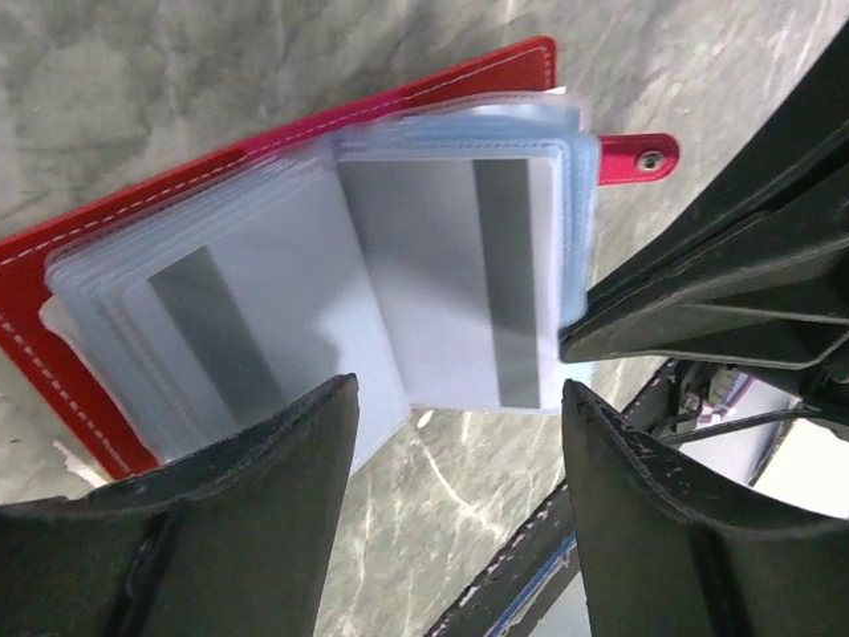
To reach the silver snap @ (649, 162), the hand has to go right.
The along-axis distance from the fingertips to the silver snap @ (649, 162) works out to 8.3cm.
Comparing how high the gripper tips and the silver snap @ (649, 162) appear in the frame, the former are lower.
